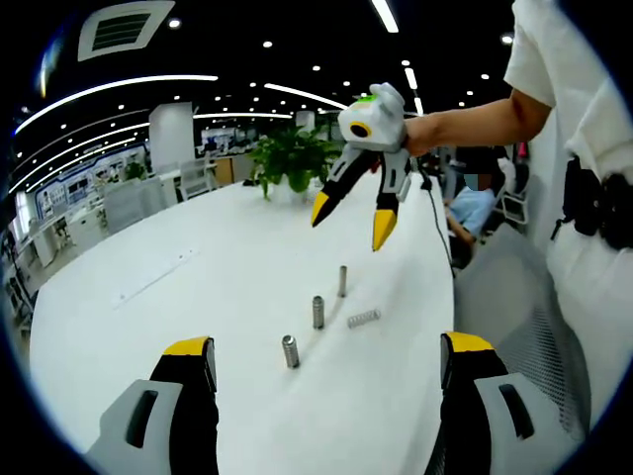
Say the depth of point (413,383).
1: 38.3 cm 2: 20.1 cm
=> 2: 20.1 cm
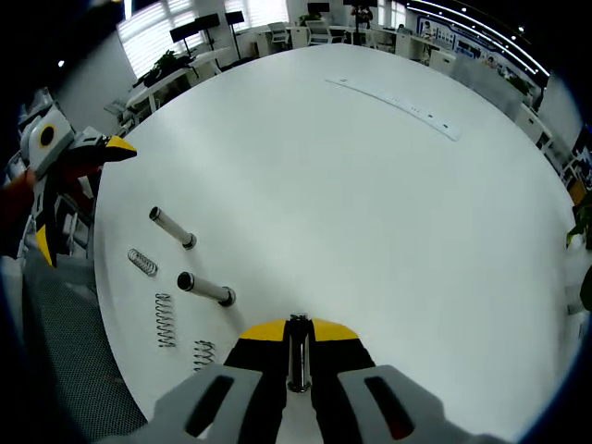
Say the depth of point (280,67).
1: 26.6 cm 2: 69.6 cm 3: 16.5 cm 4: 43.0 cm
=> 4: 43.0 cm
